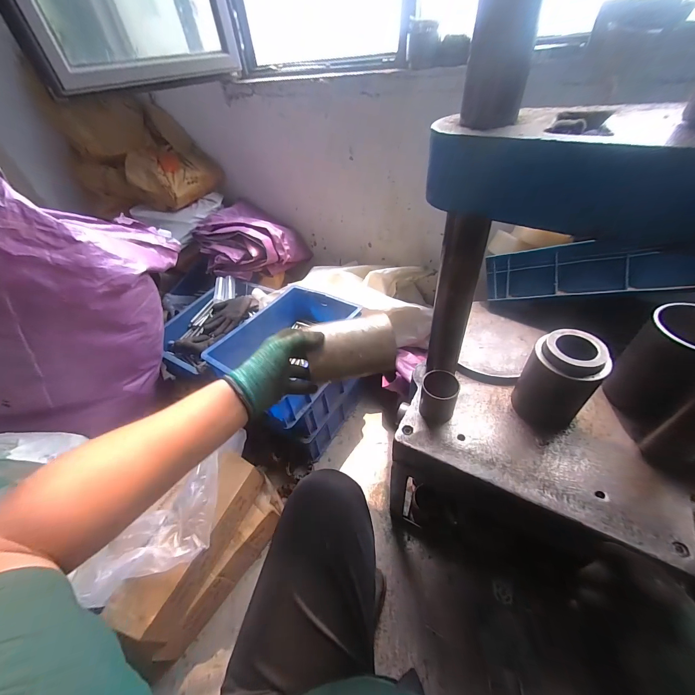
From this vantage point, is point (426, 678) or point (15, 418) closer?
point (426, 678)

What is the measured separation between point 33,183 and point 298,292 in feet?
4.044

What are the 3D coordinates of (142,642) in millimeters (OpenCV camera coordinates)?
(-409, 588, 617)

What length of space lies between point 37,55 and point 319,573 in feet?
4.186

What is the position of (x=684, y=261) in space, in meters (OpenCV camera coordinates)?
(0.617, -0.157, 0.567)

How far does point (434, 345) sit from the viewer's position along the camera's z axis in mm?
627

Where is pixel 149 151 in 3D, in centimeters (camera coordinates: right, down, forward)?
(-79.5, -78.5, 124.1)

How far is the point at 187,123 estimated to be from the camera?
123.4 cm

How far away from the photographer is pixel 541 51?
2.341ft

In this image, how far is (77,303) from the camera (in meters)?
0.616

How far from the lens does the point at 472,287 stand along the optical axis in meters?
0.522

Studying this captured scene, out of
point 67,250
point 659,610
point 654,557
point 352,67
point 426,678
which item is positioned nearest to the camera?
point 659,610

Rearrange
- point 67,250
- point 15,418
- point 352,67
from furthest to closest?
point 352,67 > point 15,418 > point 67,250

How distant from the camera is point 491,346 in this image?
2.408ft

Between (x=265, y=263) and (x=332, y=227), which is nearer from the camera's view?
(x=265, y=263)

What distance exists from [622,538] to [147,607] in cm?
85.8

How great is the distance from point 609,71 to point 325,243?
0.968m

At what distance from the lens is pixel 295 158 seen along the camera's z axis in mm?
1171

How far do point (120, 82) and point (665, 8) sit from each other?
127.5 cm

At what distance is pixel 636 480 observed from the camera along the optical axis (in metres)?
0.505

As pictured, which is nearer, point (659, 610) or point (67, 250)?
point (659, 610)

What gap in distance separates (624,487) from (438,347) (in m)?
0.371

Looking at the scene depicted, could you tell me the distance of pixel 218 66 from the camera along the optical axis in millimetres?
1016
